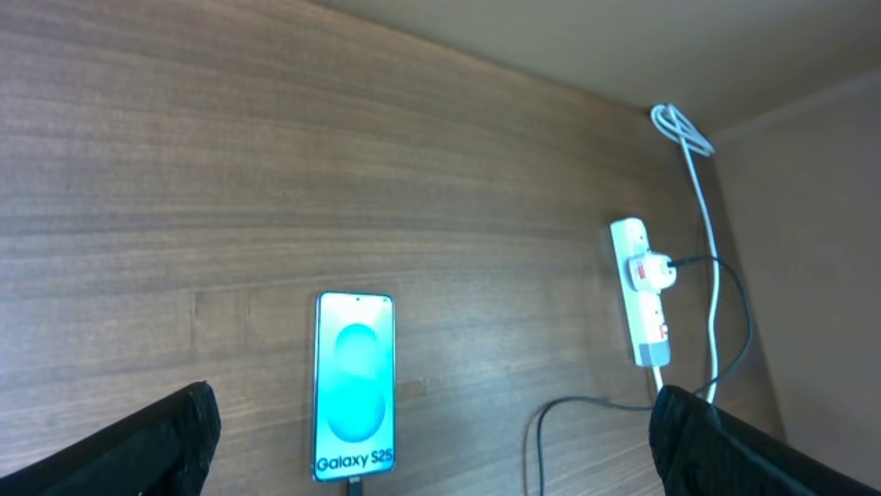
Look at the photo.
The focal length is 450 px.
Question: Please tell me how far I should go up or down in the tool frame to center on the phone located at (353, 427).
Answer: It's 21.3 cm down in the gripper's frame.

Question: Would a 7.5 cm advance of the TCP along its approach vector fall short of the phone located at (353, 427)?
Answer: yes

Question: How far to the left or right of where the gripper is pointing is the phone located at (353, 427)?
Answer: Something like 7.0 cm to the left.

